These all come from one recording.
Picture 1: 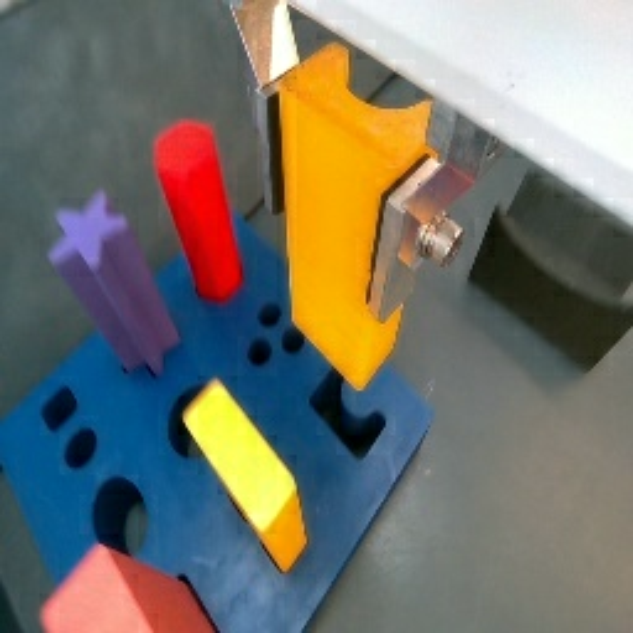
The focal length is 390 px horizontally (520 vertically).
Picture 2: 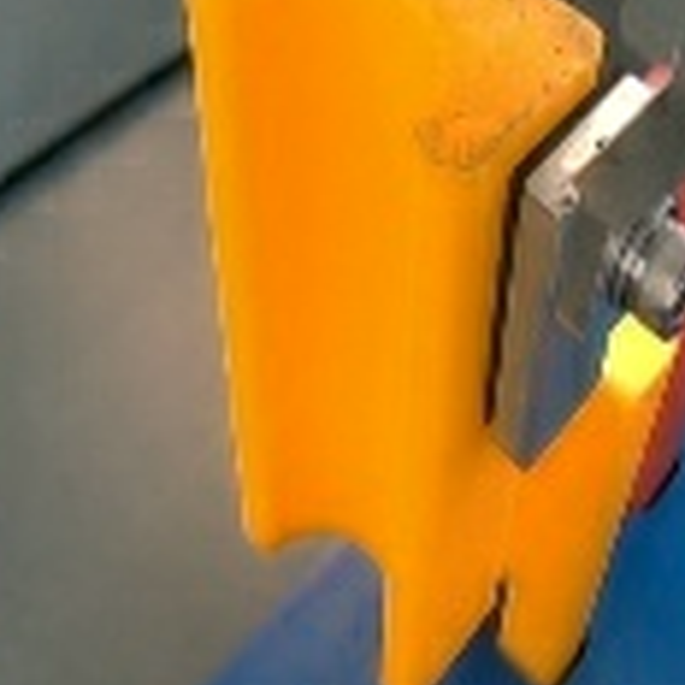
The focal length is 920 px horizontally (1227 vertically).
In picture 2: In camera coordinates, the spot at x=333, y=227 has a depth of 14.8 cm.
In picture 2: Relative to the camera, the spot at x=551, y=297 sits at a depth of 11.6 cm.
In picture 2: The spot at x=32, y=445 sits 38.1 cm from the camera.
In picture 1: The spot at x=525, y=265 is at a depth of 32.7 cm.
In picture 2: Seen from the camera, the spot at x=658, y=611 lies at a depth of 28.8 cm.
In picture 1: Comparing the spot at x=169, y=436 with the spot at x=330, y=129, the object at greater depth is the spot at x=169, y=436.
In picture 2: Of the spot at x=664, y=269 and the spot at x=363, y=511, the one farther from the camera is the spot at x=363, y=511.
